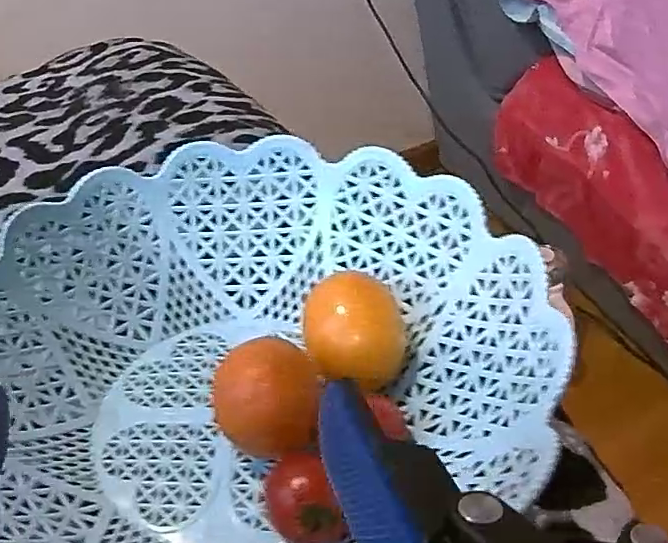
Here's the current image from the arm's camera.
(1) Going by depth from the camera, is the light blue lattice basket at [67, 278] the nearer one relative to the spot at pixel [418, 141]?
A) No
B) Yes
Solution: B
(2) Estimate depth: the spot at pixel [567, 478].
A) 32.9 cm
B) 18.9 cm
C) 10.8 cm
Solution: B
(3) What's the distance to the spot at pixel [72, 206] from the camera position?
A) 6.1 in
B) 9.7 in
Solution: B
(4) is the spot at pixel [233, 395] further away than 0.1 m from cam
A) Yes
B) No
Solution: A
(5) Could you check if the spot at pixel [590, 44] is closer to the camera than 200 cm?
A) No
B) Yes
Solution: B
